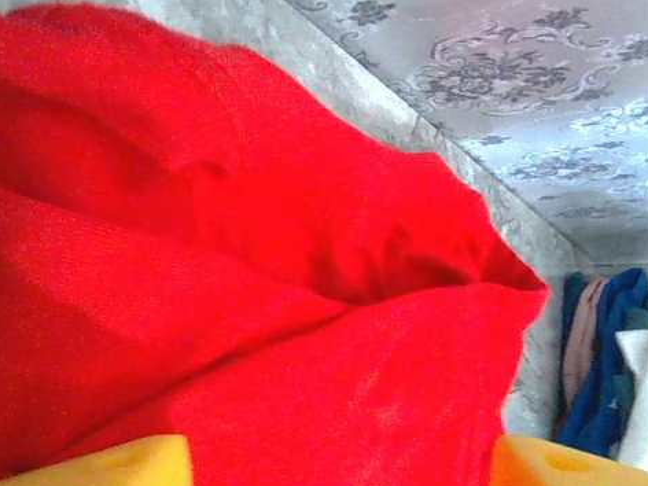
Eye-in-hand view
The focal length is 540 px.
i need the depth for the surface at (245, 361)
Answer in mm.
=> ~108 millimetres
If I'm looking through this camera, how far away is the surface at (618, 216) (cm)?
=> ~38.0 centimetres
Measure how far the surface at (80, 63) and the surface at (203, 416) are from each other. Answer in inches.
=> ~2.5 inches
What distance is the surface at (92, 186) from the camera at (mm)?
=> ~90 millimetres
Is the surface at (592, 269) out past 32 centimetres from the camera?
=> yep
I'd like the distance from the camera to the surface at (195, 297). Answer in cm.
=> ~9.9 centimetres
